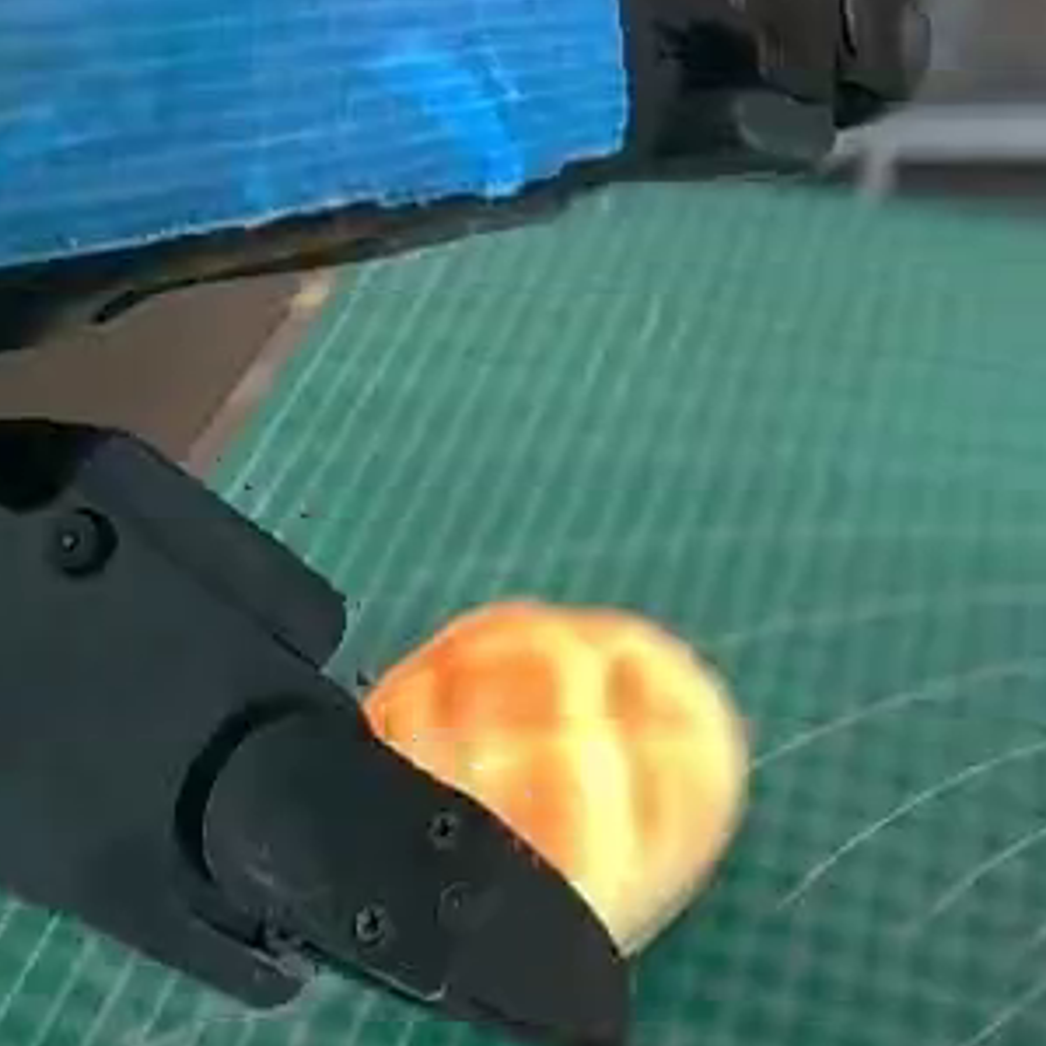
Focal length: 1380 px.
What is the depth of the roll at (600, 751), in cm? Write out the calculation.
Actual span: about 7.1 cm
Edges: (454, 619), (722, 860)
Span in pixels = sqrt((722 - 454)^2 + (860 - 619)^2) = 360 px
Depth = focal length * actual span / span in pixels = 1380 * 7.1 / 360 = 27.2 cm
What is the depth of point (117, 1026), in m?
0.263
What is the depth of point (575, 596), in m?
0.334
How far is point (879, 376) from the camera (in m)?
0.385
